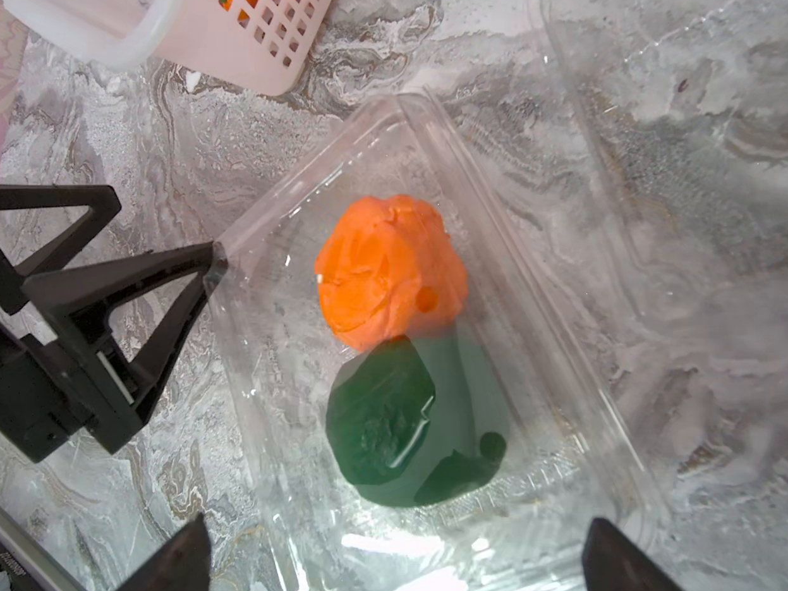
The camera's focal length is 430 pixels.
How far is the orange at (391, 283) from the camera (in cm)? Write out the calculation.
Real size ~ 5.6 cm
Edge pixels: (365, 197), (406, 333)
Size in pixels = sqrt((406 - 365)**2 + (333 - 197)**2) = 142 px
Depth = focal length * real size / size in pixels = 430 * 5.6 / 142 = 17.0 cm
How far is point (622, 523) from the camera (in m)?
0.17
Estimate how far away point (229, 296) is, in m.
0.29
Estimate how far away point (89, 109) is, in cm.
43.6
